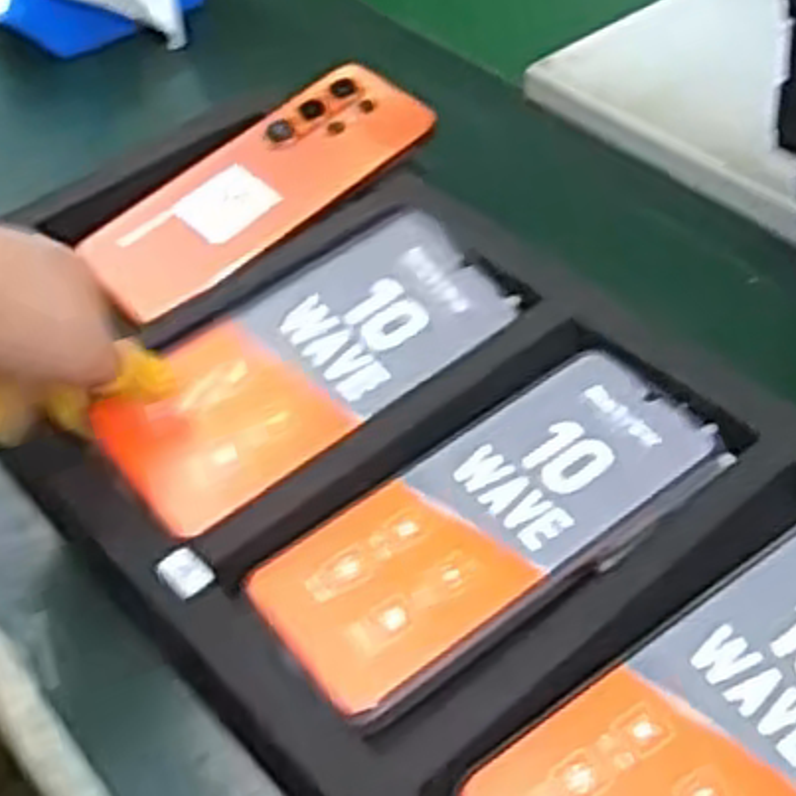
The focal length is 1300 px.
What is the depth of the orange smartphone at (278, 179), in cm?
62.2
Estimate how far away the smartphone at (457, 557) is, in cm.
46.5
